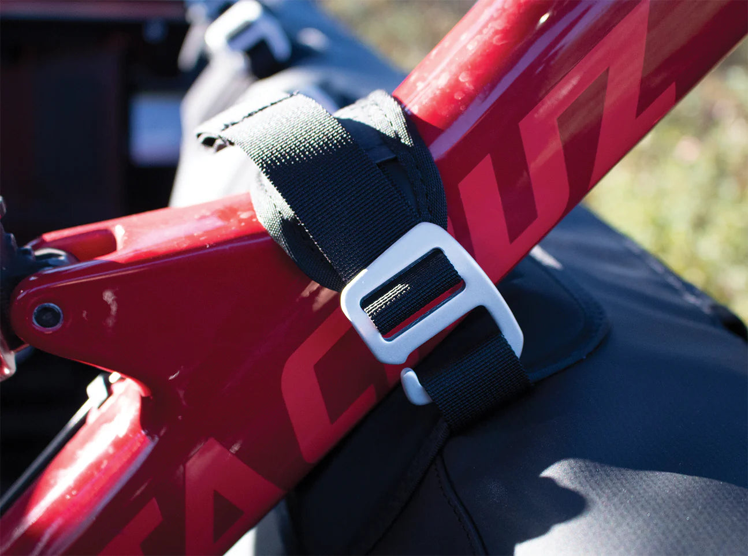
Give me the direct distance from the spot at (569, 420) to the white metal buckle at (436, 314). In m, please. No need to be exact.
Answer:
approx 0.05 meters
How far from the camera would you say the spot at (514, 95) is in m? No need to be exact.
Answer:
Maybe 0.29 meters.
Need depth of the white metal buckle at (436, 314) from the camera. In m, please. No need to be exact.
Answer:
0.28 meters from the camera.
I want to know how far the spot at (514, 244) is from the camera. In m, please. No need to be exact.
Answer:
The depth is 0.30 meters.
